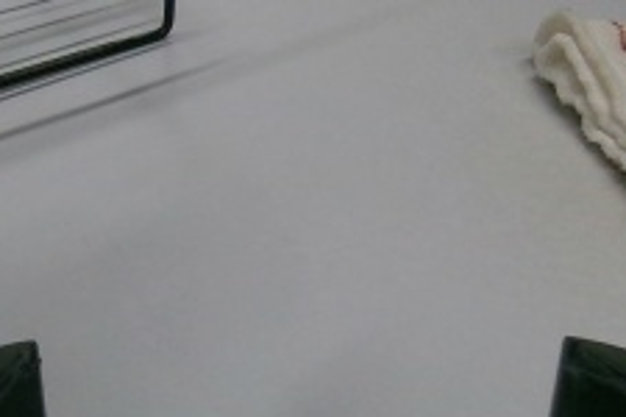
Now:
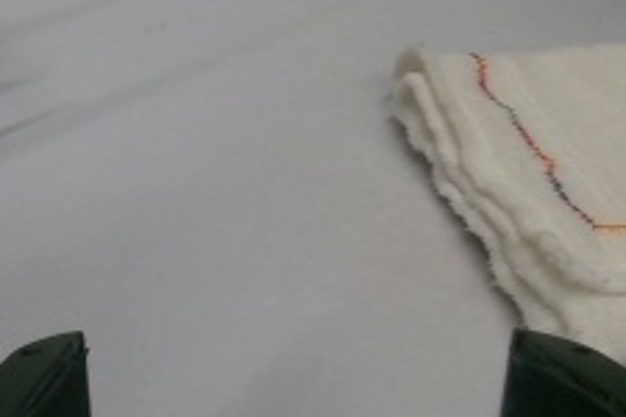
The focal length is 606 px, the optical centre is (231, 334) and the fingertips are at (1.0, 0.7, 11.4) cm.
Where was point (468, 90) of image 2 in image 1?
[613, 51]
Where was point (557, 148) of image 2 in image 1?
out of view
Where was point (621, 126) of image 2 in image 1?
out of view
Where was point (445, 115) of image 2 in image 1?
[595, 70]
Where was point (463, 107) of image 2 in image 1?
[611, 63]
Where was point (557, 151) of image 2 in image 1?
out of view
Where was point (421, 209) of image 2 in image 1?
[572, 154]
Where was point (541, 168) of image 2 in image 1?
out of view
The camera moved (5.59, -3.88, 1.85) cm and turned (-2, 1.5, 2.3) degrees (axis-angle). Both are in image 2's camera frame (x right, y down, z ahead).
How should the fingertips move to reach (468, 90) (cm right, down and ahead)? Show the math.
In image 1: (613, 51)
Lens distortion: small
With the camera's turn undone = (613, 51) rotated by (2, -1.5, -2.3) degrees = (586, 15)
Parallax in x = 586 - 468 = 118 px
Pixels from centre = 586 - 231 = 355 px
Depth = (focal length * move right - pixels from centre * move ahead) / parallax = (606 * 5.59 - 355 * 1.85) / 118 = (3387.54 - 656.75) / 118 = 2730.79 / 118 = 23.1 cm
Right of the camera = (x - centre x) * depth / focal length = (468 - 231) * 23.1 / 606 = 9.0 cm
Down from the camera = (y - centre y) * depth / focal length = (90 - 334) * 23.1 / 606 = -9.3 cm
Offset = (right, down, depth) - fingertips = (9.0, -9.3, 23.1) - (1.0, 0.7, 11.4) = (8.0, -10.0, 11.7) cm
Between the fingers? no
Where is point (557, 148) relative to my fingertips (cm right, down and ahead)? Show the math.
In image 1: out of view, so can't triangulate
Depth: about 21.6 cm
Right of the camera = (x - centre x) * depth / focal length = (557 - 231) * 21.6 / 606 = 11.6 cm
Down from the camera = (y - centre y) * depth / focal length = (148 - 334) * 21.6 / 606 = -6.6 cm
Offset = (right, down, depth) - fingertips = (11.6, -6.6, 21.6) - (1.0, 0.7, 11.4) = (10.6, -7.3, 10.2) cm
Between the fingers? no
